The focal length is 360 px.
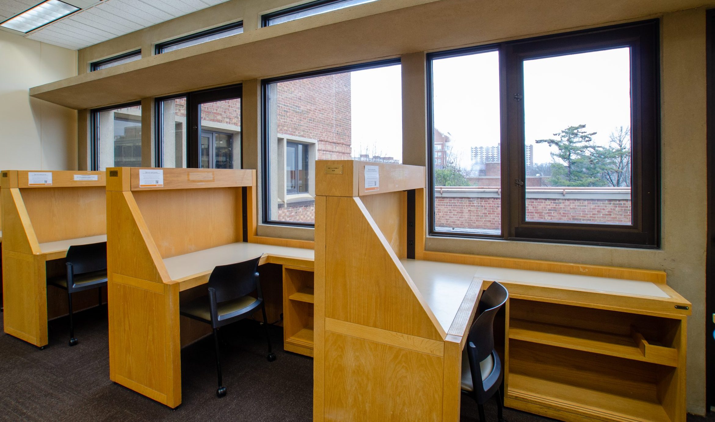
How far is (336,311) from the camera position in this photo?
5.32 ft

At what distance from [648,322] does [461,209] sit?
1277 mm

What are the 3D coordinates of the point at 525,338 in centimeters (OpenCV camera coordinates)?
(96, 73, 206)

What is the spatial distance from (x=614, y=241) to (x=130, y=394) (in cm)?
315

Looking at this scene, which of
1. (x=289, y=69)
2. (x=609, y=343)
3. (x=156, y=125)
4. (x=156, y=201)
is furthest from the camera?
(x=156, y=125)

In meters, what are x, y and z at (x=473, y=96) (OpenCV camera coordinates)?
(0.85, -0.84, 2.63)

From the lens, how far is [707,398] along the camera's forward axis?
2061 millimetres

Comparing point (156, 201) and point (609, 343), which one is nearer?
point (609, 343)

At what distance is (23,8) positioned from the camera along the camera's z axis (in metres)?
3.54

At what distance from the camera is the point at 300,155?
11.5 feet

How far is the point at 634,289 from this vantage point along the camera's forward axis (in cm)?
194

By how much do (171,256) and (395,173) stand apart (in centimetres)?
187

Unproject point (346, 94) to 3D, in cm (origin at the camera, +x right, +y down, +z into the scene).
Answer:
(-10, -101, 314)

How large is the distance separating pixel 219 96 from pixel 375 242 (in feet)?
9.56

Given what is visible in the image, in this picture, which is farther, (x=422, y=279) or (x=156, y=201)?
(x=156, y=201)

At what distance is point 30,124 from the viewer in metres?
4.34

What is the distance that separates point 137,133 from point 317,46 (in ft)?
10.0

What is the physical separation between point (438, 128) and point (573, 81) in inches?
35.8

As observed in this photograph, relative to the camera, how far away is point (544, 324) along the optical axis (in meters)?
2.26

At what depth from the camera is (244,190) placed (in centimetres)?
337

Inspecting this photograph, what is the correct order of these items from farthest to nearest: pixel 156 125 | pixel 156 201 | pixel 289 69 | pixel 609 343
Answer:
pixel 156 125
pixel 289 69
pixel 156 201
pixel 609 343

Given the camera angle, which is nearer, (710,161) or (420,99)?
(710,161)

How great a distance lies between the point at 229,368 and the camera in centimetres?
252
